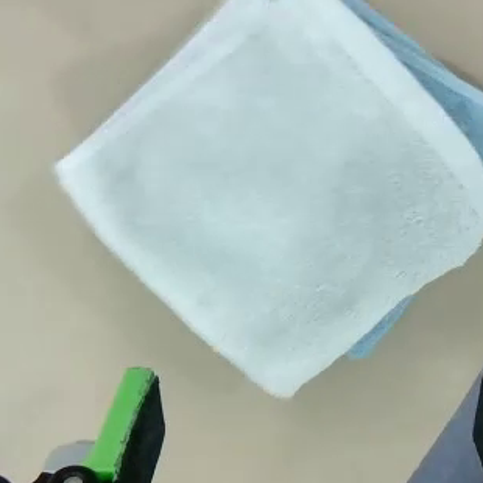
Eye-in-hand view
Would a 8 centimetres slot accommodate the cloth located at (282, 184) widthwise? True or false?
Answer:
false
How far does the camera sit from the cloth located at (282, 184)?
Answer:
30.4 centimetres
